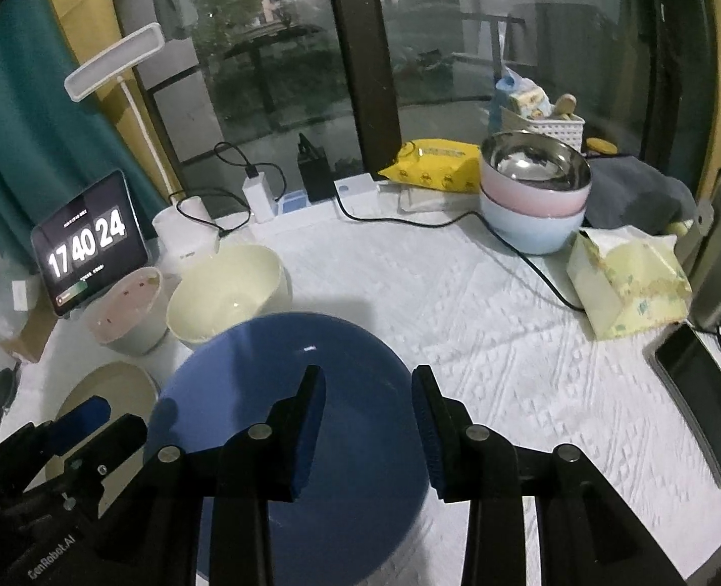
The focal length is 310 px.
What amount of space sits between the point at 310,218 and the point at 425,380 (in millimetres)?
345

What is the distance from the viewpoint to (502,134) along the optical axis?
0.274 meters

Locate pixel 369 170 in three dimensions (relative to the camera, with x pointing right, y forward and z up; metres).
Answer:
(0.016, 0.534, 0.222)

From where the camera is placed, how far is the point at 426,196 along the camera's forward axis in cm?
38.0

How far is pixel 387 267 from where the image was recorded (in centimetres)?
32.8

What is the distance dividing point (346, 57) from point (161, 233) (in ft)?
1.326

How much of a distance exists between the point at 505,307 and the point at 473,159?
0.667 ft

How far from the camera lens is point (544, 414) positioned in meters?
0.186

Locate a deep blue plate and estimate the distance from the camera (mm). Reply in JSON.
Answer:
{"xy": [242, 390], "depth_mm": 198}

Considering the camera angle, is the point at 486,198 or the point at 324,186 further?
the point at 324,186

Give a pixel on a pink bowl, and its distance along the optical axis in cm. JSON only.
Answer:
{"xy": [125, 310], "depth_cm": 32.3}

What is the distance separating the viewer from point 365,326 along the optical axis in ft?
0.918

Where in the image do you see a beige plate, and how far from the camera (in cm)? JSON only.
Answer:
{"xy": [115, 386], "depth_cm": 24.7}

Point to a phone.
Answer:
[706, 401]

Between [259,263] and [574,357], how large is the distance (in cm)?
29.7

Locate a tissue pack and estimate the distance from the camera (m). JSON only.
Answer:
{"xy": [630, 285], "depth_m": 0.176}

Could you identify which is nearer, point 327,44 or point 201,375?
point 201,375

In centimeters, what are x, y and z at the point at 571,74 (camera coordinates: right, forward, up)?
(54.2, 51.3, 56.6)

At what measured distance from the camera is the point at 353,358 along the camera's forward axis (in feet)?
0.600

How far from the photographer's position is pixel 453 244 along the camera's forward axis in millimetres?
334

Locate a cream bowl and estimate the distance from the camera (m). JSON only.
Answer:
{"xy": [231, 295], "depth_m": 0.311}

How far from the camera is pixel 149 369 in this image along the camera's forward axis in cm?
28.4
